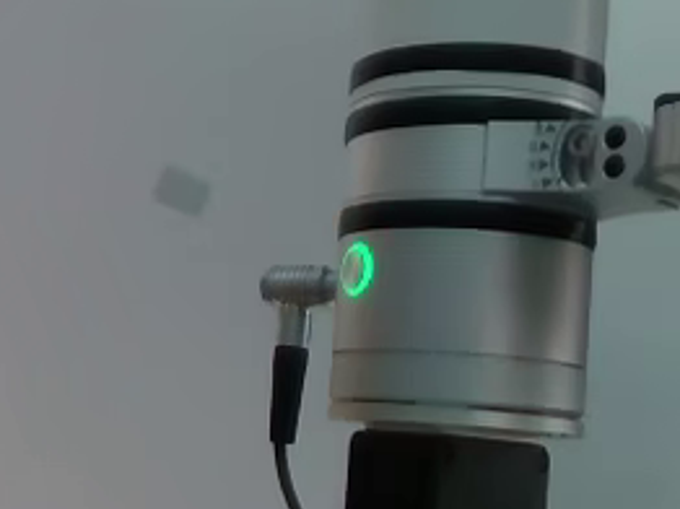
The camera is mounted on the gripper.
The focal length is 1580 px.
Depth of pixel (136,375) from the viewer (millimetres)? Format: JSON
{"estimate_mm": 897}
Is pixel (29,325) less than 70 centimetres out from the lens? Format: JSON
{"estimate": false}
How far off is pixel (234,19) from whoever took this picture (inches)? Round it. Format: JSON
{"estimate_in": 36}
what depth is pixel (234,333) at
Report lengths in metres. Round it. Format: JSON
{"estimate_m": 0.89}
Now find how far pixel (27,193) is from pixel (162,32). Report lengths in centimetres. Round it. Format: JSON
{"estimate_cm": 12}
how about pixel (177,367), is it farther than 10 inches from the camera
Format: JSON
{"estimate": true}
